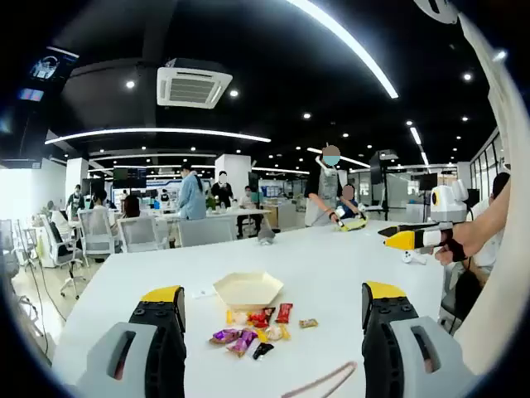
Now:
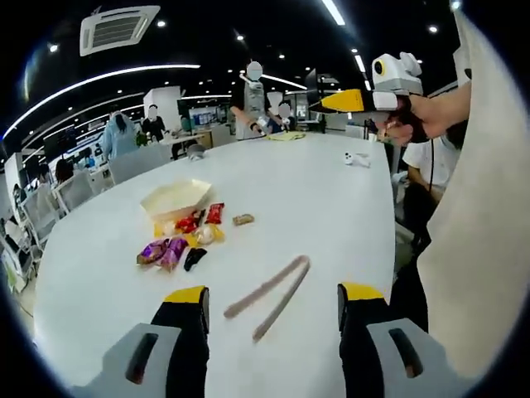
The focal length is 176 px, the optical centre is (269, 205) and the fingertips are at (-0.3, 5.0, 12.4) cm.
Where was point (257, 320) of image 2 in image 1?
out of view
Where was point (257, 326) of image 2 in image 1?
out of view
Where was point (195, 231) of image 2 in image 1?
[266, 328]
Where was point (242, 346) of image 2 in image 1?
out of view
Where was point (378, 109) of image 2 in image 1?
[425, 246]
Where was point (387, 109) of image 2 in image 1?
[432, 245]
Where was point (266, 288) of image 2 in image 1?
[317, 382]
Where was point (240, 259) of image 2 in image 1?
[301, 357]
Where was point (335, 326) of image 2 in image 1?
out of view
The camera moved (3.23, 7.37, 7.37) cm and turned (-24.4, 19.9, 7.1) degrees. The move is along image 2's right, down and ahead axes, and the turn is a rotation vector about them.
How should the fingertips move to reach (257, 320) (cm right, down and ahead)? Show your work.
Match in image 1: out of view, so can't triangulate
Estimated depth ≈ 17.3 cm
Right of the camera ≈ -1.5 cm
Down from the camera ≈ 13.5 cm
Offset = (right, down, depth) - fingertips = (-1.5, 13.5, 17.3) - (-0.3, 5.0, 12.4) = (-1.2, 8.5, 4.9) cm
Between the fingers? no
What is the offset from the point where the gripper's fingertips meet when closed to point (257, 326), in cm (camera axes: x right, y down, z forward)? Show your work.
Match in image 1: out of view, so can't triangulate
Estimated depth ≈ 16.7 cm
Right of the camera ≈ -1.3 cm
Down from the camera ≈ 13.8 cm
Offset = (right, down, depth) - fingertips = (-1.3, 13.8, 16.7) - (-0.3, 5.0, 12.4) = (-1.0, 8.8, 4.3) cm
Between the fingers? no
